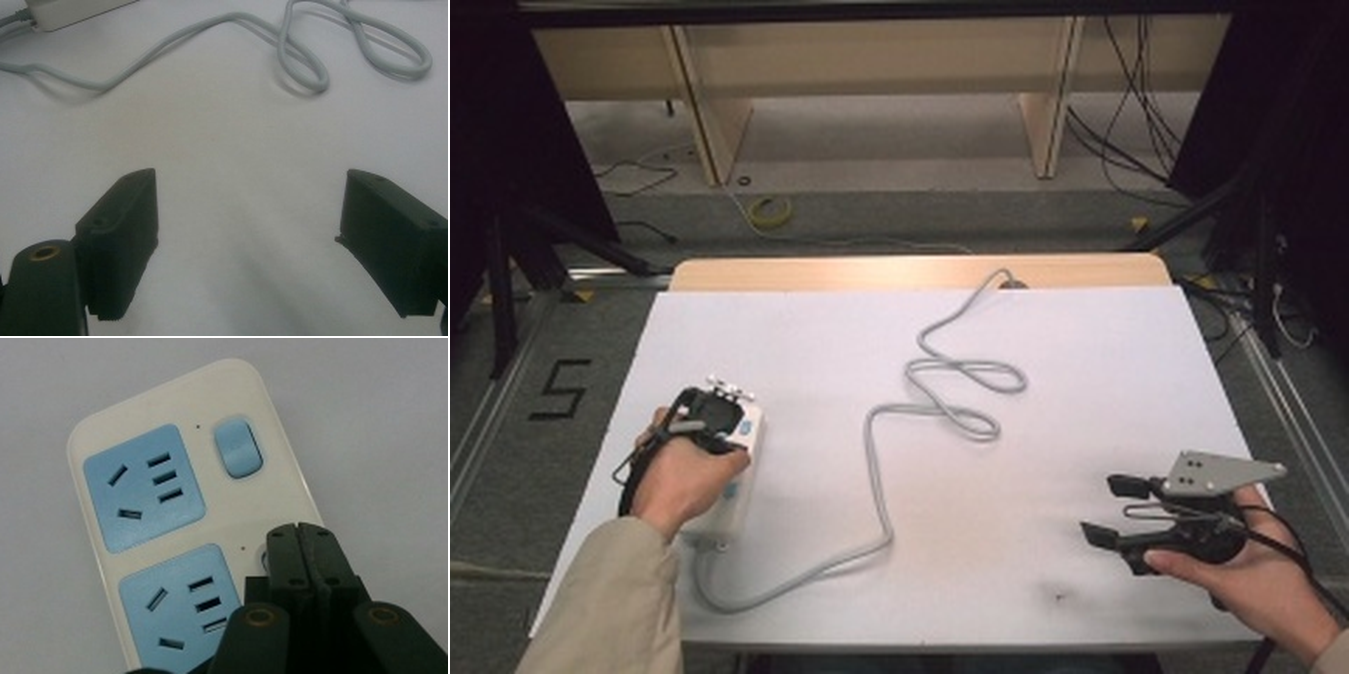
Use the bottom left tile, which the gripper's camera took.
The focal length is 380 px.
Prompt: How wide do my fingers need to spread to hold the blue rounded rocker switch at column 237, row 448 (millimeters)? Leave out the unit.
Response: 12

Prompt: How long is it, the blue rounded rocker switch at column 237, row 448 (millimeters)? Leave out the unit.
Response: 19

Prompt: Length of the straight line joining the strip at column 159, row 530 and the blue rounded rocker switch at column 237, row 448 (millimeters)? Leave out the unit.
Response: 35

